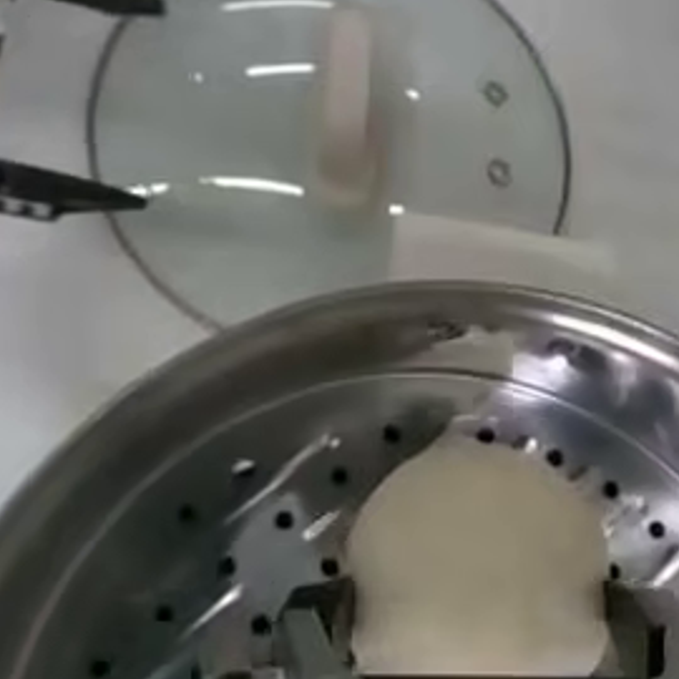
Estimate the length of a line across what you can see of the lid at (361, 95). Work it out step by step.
Actual span ≈ 27.6 cm
Edge pixels: (93, 172), (531, 48)
Apparent span = sqrt((531 - 93)^2 + (172 - 48)^2) = 455 px
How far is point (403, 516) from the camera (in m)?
0.24
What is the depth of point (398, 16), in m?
0.51
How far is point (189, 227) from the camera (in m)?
0.46
